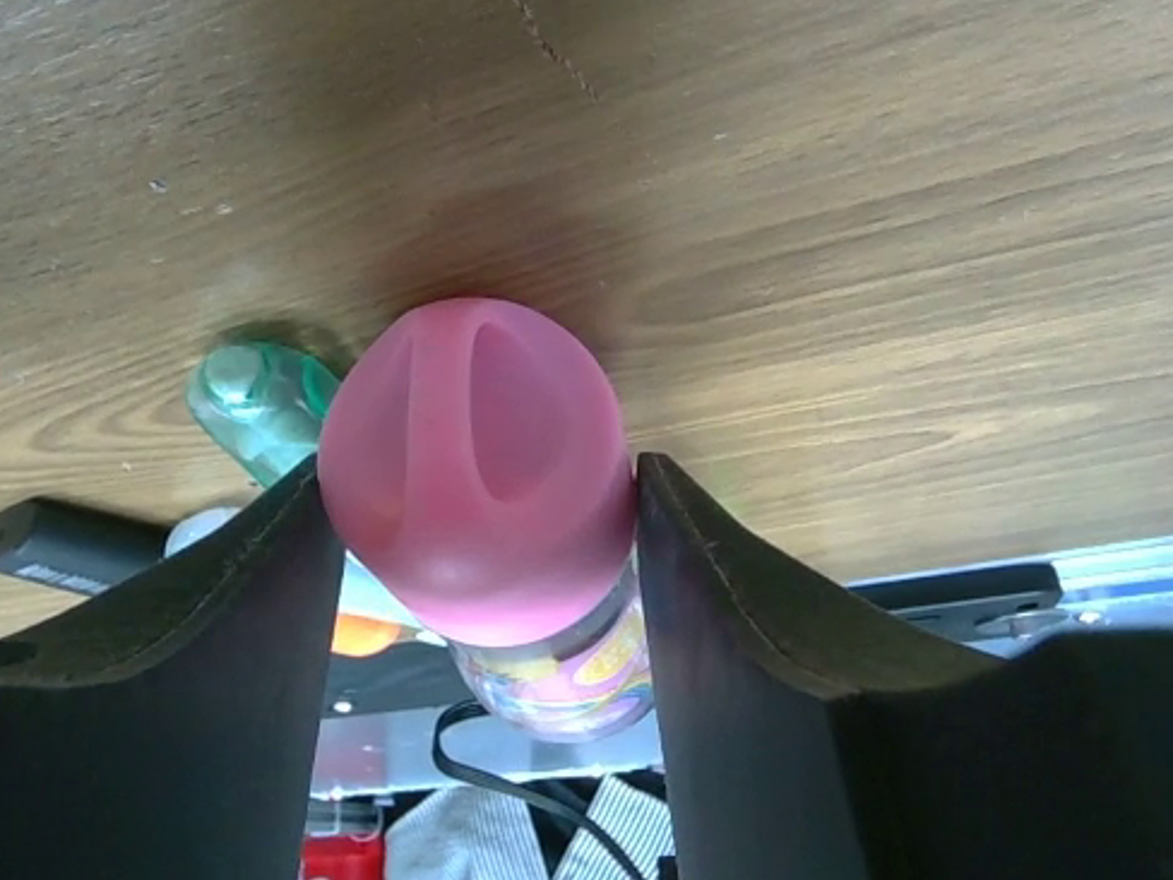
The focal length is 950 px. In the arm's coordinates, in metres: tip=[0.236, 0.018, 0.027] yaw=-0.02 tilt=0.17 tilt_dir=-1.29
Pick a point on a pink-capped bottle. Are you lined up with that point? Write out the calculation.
Pink-capped bottle: pixel (477, 479)
Where the gripper would land: (485, 375)
Offset right in the picture ≈ -0.001 m
Offset up in the picture ≈ 0.029 m (measured parallel to the ground, though from here the point appears below the landing spot)
Picture right, in the arm's axes = (cos(yaw), sin(yaw)) = (cos(-0.02), sin(-0.02)) = (1.000, -0.020)
Picture up, in the arm's axes = (-sin(yaw), cos(yaw)) = (0.020, 1.000)
Move = offset right × picture right + offset up × picture up = -0.001 × (1.000, -0.020) + 0.029 × (0.020, 1.000) = (0.000, 0.029) m
Goal = tip + move = (0.236, 0.018) + (0.000, 0.029) = (0.236, 0.047) m
Distance to move = √(0.000² + 0.029²) = 0.029 m
Lined up (within 0.02 m)? 0.029 ≥ 0.02, so no
